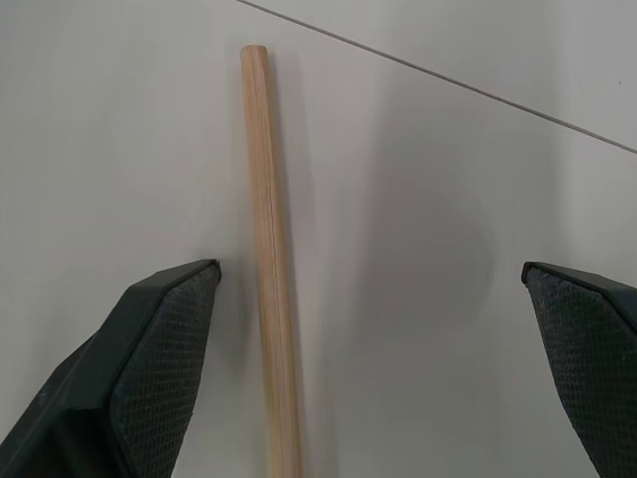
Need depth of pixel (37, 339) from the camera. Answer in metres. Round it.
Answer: 0.10 m.
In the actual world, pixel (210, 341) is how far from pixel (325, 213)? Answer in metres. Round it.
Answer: 0.04 m.
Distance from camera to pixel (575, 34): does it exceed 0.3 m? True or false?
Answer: False.
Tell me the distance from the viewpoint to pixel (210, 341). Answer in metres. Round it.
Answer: 0.10 m.
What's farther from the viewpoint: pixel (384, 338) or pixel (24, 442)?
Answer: Pixel (384, 338).
